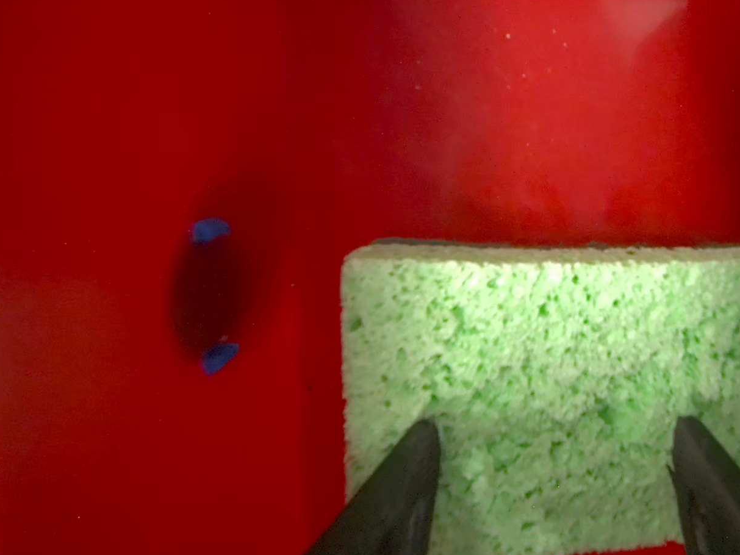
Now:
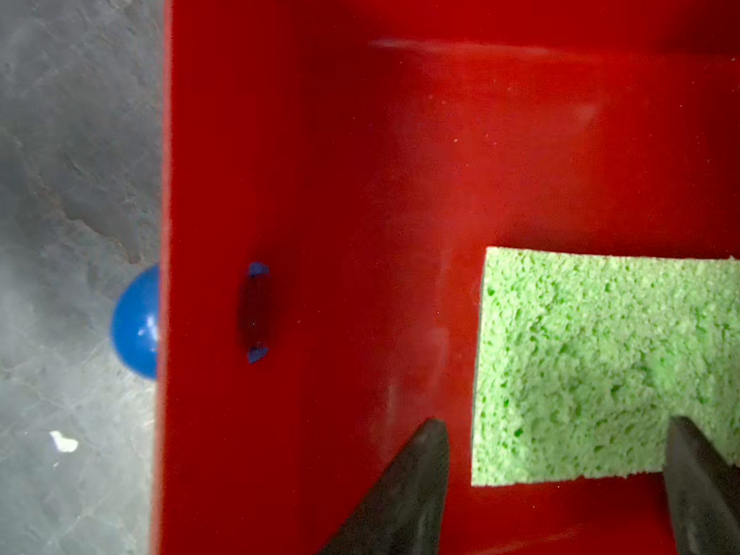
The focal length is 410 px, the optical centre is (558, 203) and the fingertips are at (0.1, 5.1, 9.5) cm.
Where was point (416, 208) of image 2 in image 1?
[416, 140]
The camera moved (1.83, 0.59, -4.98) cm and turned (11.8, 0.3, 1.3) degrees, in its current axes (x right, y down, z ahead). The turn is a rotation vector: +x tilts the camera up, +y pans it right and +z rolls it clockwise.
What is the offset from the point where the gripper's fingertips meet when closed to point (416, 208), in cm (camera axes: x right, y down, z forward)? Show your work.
Same point in image 1: (416, 140)
Lens distortion: small, but non-square pixels can throw off triangulation
Depth by eye ≈ 15.3 cm
Right of the camera = (x - centre x) · depth / focal length = (416 - 558) · 15.3 / 410 = -5.3 cm
Down from the camera = (y - centre y) · depth / focal length = (208 - 203) · 15.3 / 410 = 0.2 cm
From the fingertips = (right, down, depth) - fingertips = (-5.3, 0.2, 15.3) - (0.1, 5.1, 9.5) = (-5.4, -4.9, 5.8) cm
If I closed now, would that point be between the fingertips? no
